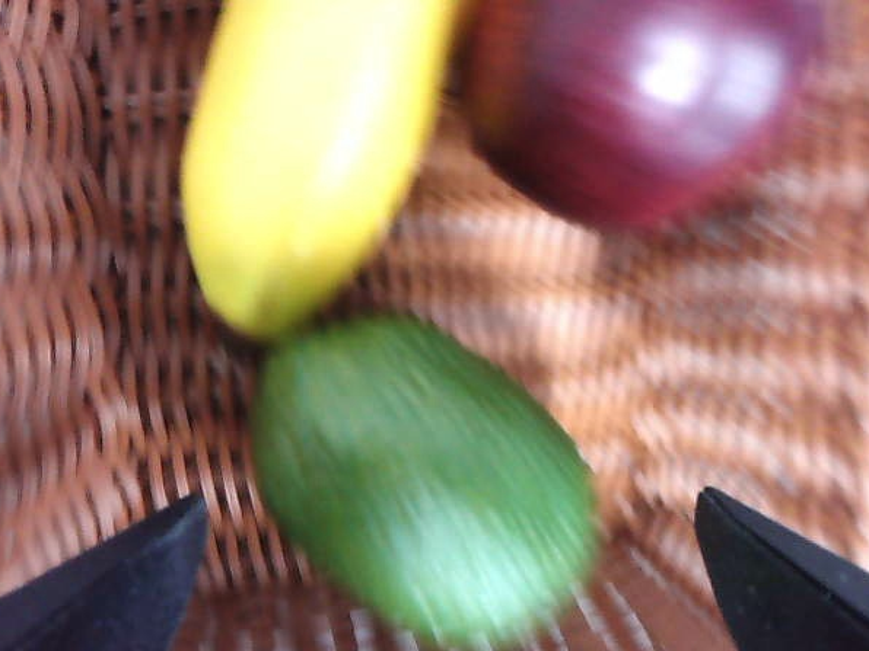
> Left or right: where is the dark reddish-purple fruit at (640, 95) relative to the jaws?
For the dark reddish-purple fruit at (640, 95), it's right.
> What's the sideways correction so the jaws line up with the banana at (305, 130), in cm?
2.7 centimeters left.
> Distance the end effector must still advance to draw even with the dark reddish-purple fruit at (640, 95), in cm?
Close to 1.2 centimeters.
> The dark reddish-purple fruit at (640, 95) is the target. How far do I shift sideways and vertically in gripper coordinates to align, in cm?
Go 3.0 centimeters right and 7.2 centimeters up.
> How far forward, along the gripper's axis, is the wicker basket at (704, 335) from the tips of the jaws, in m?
I'd say 0.054 meters.
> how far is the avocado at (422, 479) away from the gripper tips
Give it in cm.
Approximately 1.1 centimeters.
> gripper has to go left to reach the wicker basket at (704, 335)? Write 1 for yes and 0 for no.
0
